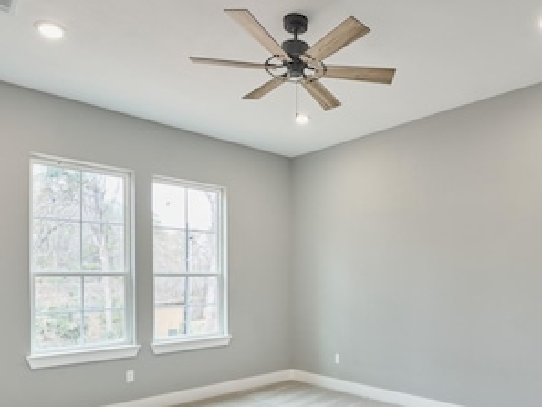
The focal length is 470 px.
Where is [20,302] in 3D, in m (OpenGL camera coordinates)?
(-2.01, -0.84, -4.00)

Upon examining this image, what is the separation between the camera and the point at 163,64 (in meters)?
3.67

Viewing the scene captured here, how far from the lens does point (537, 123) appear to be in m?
3.67

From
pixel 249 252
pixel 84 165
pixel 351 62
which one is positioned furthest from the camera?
pixel 249 252

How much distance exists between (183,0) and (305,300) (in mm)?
3701

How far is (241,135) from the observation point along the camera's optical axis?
17.3 ft

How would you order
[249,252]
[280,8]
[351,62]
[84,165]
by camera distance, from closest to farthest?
[280,8], [351,62], [84,165], [249,252]

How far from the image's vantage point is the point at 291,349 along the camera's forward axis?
5692 millimetres

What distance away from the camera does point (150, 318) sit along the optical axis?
4.65m

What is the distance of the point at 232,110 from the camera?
4.49m

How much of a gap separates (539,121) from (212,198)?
132 inches

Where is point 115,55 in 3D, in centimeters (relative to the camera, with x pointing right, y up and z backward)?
(-104, 98, -359)

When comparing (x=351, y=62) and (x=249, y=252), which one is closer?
(x=351, y=62)

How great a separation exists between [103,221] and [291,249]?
90.1 inches

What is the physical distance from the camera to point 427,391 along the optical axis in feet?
13.5

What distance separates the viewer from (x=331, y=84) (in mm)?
3922

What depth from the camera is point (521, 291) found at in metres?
3.58

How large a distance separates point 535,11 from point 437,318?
2.61 m

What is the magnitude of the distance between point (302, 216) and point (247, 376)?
204 centimetres

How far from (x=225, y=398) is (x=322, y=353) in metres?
1.24

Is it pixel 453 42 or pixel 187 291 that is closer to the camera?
pixel 453 42

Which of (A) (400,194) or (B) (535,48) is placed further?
(A) (400,194)

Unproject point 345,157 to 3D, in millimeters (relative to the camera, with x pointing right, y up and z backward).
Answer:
(878, 479, -5349)
